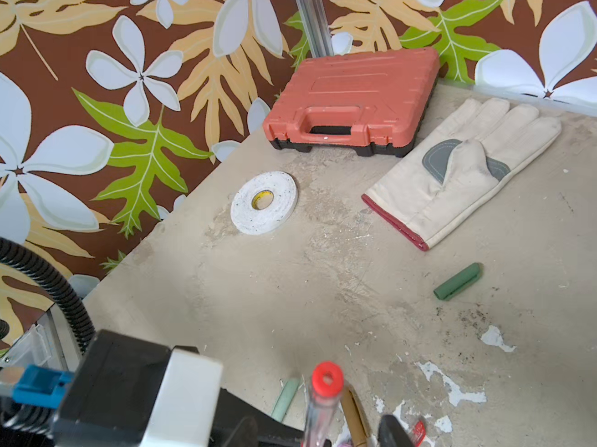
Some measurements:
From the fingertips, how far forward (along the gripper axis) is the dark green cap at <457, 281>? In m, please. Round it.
Close to 0.24 m.
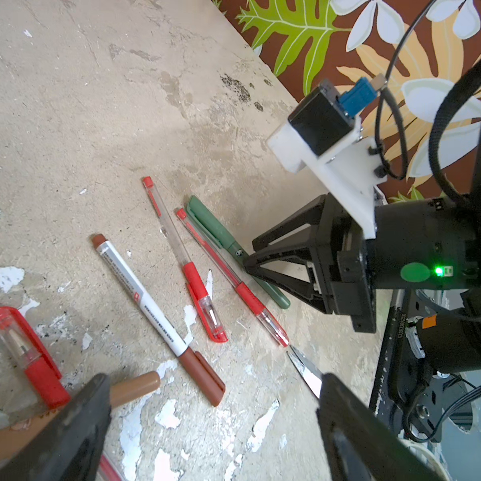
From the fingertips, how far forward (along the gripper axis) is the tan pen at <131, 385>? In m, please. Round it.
Close to 0.04 m.
